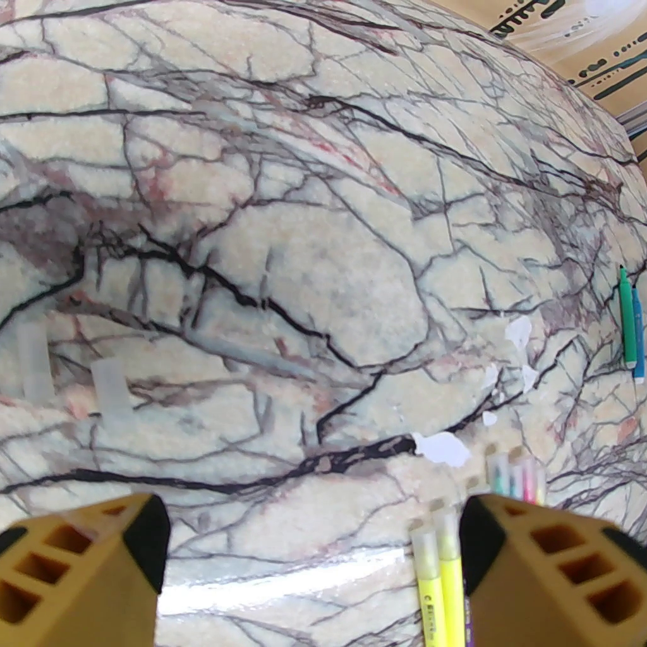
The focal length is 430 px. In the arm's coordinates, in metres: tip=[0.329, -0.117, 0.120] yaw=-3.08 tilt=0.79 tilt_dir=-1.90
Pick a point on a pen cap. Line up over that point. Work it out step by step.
Pen cap: at (424, 542)
Where the gripper would land: (211, 457)
Gap right in the picture ≈ 0.125 m
Gap up in the picture ≈ -0.062 m
Picture right, in the arm's axes = (cos(yaw), sin(yaw)) = (cos(-3.08), sin(-3.08)) = (-0.998, -0.062)
Picture up, in the arm's axes = (-sin(yaw), cos(yaw)) = (0.062, -0.998)
Move = gap right × picture right + gap up × picture up = 0.125 × (-0.998, -0.062) + (-0.062) × (0.062, -0.998) = (-0.129, 0.054) m
New position = tip + move = (0.329, -0.117) + (-0.129, 0.054) = (0.200, -0.063) m
Length of the move = √((-0.129)² + 0.054²) = 0.140 m
Lined up to begin with (within 0.02 m)? 0.140 ≥ 0.02, so no
